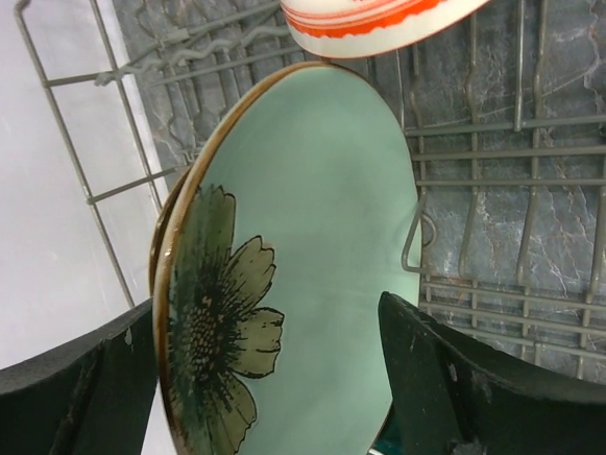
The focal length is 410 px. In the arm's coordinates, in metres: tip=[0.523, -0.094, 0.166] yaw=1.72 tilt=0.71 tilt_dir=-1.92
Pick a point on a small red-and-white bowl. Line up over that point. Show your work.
Small red-and-white bowl: pixel (377, 21)
Where the gripper would land: (273, 302)
Error right in the image ≈ 0.005 m
Error up in the image ≈ 0.088 m
Image right, in the arm's axes = (cos(yaw), sin(yaw)) = (cos(1.72), sin(1.72)) = (-0.149, 0.989)
Image up, in the arm's axes = (-sin(yaw), cos(yaw)) = (-0.989, -0.149)
Move = error right × image right + error up × image up = 0.005 × (-0.149, 0.989) + 0.088 × (-0.989, -0.149) = (-0.088, -0.008) m
Target = tip + move = (0.523, -0.094) + (-0.088, -0.008) = (0.435, -0.102) m
Distance to move = √((-0.088)² + (-0.008)²) = 0.088 m
Lined up before moving (within 0.02 m)? 0.088 ≥ 0.02, so no
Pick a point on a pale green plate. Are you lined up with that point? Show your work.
Pale green plate: pixel (304, 209)
Where the gripper would land: (273, 302)
Error right in the image ≈ -0.017 m, ignoring height (the point only appears right of the landing spot because of the viewpoint)
Error up in the image ≈ 0.016 m
Image right, in the arm's axes = (cos(yaw), sin(yaw)) = (cos(1.72), sin(1.72)) = (-0.149, 0.989)
Image up, in the arm's axes = (-sin(yaw), cos(yaw)) = (-0.989, -0.149)
Move = error right × image right + error up × image up = -0.017 × (-0.149, 0.989) + 0.016 × (-0.989, -0.149) = (-0.013, -0.019) m
Target = tip + move = (0.523, -0.094) + (-0.013, -0.019) = (0.510, -0.113) m
Distance to move = √((-0.013)² + (-0.019)²) = 0.023 m
Lined up (within 0.02 m)? 0.023 ≥ 0.02, so no
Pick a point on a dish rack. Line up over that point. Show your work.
Dish rack: pixel (502, 157)
Where the gripper would land: (273, 302)
Error right in the image ≈ 0.040 m
Error up in the image ≈ 0.023 m
Image right, in the arm's axes = (cos(yaw), sin(yaw)) = (cos(1.72), sin(1.72)) = (-0.149, 0.989)
Image up, in the arm's axes = (-sin(yaw), cos(yaw)) = (-0.989, -0.149)
Move = error right × image right + error up × image up = 0.040 × (-0.149, 0.989) + 0.023 × (-0.989, -0.149) = (-0.029, 0.036) m
Target = tip + move = (0.523, -0.094) + (-0.029, 0.036) = (0.494, -0.058) m
Distance to move = √((-0.029)² + 0.036²) = 0.046 m
Lined up before moving (within 0.02 m)? 0.046 ≥ 0.02, so no
